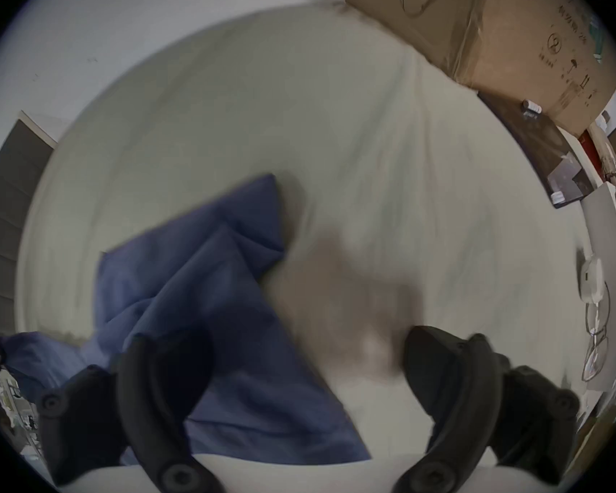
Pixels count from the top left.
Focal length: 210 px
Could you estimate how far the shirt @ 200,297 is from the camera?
I'd estimate 2.8 in.
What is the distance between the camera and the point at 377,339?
It's about 3.4 in away.
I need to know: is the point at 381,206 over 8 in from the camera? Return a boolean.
false
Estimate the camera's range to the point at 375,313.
Approximately 3.6 in.
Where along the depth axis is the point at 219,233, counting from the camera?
Looks like 3.2 in.
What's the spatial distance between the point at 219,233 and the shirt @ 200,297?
Just about 1.1 in.
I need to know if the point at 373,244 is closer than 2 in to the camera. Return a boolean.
false
